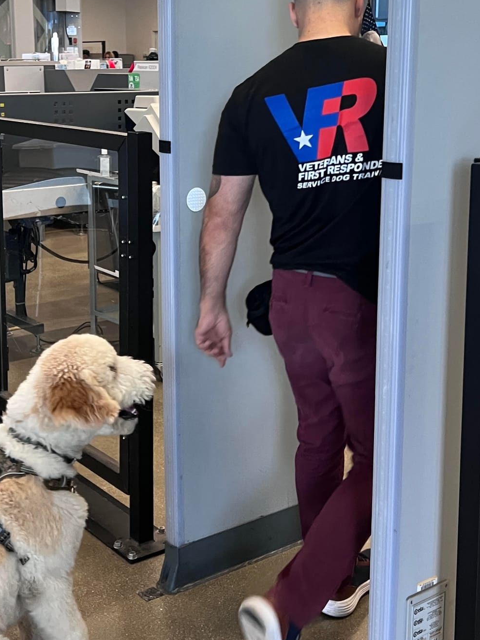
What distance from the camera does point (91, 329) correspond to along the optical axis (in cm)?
418

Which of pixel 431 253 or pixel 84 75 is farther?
pixel 84 75

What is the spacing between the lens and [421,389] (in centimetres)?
192

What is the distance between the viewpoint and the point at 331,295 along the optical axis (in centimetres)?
211

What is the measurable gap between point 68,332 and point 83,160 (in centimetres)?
124

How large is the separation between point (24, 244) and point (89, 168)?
5.13 ft

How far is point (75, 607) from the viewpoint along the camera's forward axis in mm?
2244

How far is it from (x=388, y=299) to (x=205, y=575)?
1299 mm

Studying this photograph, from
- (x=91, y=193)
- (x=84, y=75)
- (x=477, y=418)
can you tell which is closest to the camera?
(x=477, y=418)

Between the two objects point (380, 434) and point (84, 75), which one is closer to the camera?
point (380, 434)

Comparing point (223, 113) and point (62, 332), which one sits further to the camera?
point (62, 332)

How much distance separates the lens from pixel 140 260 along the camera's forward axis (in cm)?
271

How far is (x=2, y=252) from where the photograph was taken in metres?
3.58

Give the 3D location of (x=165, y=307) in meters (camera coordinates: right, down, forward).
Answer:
(-0.21, -0.04, 2.49)

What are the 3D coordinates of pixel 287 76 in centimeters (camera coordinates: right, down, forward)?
(11, -58, 204)

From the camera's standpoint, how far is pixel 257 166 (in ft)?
7.15

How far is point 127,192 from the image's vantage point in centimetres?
265

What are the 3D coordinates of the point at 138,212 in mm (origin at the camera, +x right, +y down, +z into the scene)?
(-310, -329, 2655)

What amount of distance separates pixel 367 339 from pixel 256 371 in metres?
0.64

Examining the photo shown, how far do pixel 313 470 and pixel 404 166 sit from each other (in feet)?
3.06

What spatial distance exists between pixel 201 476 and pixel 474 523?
1.00 metres

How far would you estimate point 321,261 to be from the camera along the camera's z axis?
209 centimetres

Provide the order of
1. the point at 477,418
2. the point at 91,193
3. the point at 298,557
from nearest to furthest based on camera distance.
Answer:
the point at 477,418 → the point at 298,557 → the point at 91,193
